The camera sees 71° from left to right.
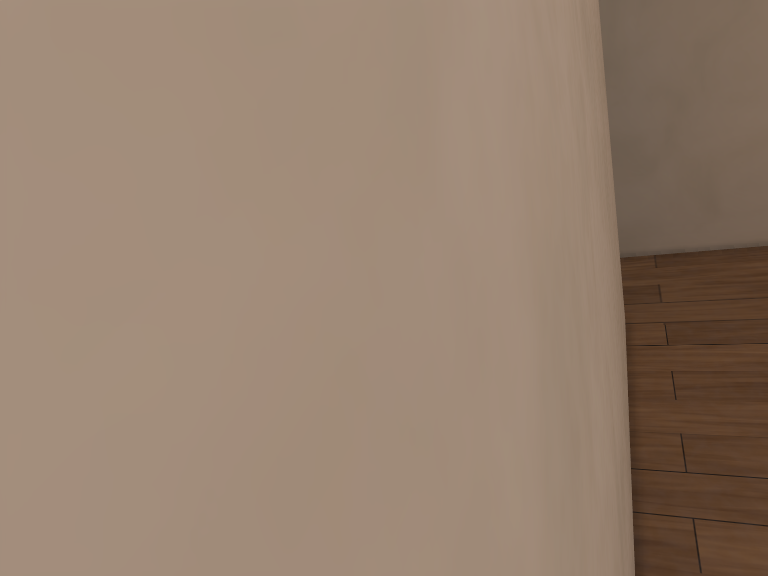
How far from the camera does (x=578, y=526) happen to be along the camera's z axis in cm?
38.0

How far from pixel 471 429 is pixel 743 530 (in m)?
1.634

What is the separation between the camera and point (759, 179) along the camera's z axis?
2379mm

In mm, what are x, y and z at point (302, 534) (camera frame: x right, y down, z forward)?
(-12, 37, 80)

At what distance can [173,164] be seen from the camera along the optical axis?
0.062m

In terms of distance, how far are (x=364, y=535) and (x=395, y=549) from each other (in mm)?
15

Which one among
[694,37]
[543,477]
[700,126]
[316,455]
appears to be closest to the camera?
[316,455]

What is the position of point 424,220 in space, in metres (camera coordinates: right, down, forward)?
(0.010, -0.017, 0.136)

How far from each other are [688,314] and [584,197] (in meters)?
1.901

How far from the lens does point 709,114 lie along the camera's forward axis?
2.319 metres

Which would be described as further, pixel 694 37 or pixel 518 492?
pixel 694 37

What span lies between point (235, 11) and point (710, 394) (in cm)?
211.2

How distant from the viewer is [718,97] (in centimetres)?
227.7

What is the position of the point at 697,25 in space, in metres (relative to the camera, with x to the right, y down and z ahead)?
(1.280, -1.072, 2.177)

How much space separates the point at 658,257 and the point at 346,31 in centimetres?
292.4

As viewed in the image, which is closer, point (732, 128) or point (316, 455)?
point (316, 455)

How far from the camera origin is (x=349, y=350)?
9.6 cm

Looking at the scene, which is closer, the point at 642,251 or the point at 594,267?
the point at 594,267

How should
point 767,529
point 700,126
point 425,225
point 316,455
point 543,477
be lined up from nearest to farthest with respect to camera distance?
1. point 316,455
2. point 425,225
3. point 543,477
4. point 767,529
5. point 700,126

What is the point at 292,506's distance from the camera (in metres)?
0.078

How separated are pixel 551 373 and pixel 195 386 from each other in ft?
0.916

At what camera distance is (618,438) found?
102.4cm

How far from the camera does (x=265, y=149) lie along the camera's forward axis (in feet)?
0.255
